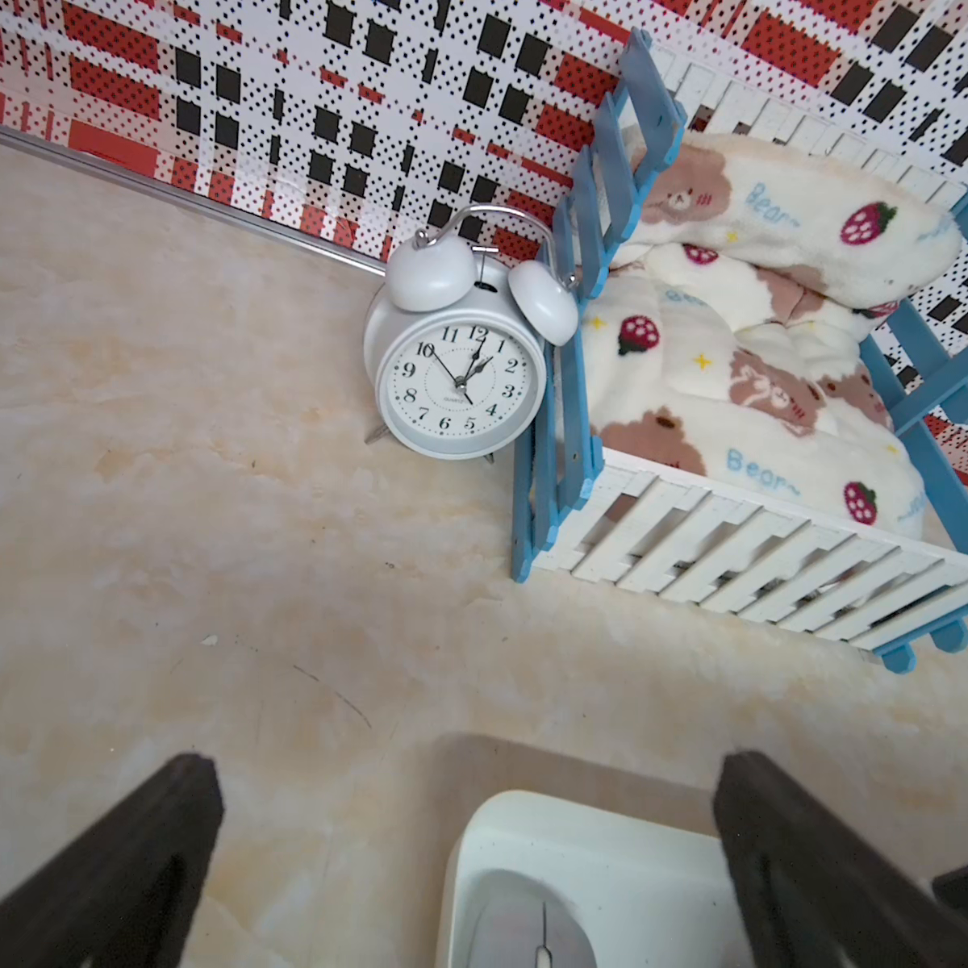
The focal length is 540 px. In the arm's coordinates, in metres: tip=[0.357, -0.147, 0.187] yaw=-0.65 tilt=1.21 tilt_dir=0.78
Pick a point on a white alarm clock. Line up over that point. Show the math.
White alarm clock: at (455, 378)
Where the gripper would land: (312, 895)
Offset right in the picture ~ 0.034 m
Offset up in the picture ~ 0.231 m
Picture right, in the arm's axes = (cos(yaw), sin(yaw)) = (cos(-0.65), sin(-0.65)) = (0.796, -0.605)
Picture up, in the arm's axes = (-sin(yaw), cos(yaw)) = (0.605, 0.796)
Move = offset right * picture right + offset up * picture up = 0.034 * (0.796, -0.605) + 0.231 * (0.605, 0.796) = (0.167, 0.163) m
Target = tip + move = (0.357, -0.147) + (0.167, 0.163) = (0.524, 0.016) m
Length of the move = sqrt(0.167**2 + 0.163**2) = 0.233 m
Lined up before the move (within 0.02 m)? 0.233 >= 0.02, so no
